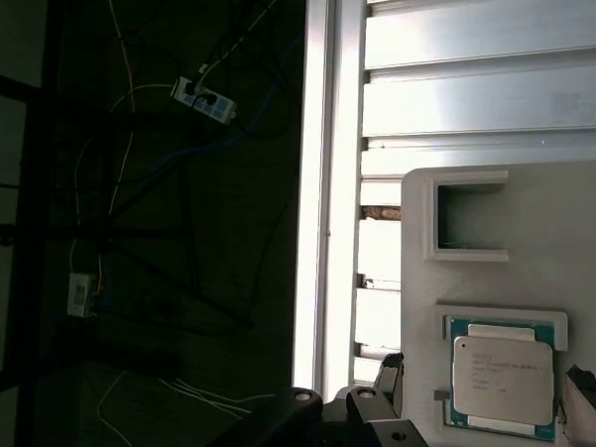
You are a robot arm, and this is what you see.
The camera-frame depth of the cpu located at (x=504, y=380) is 17.7 centimeters.
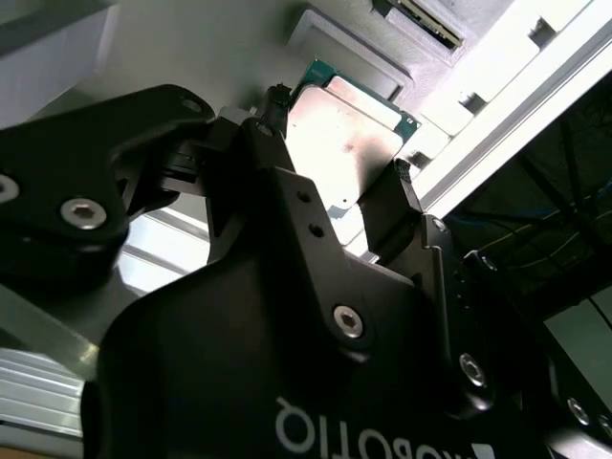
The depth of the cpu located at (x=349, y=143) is 15.1 centimeters.
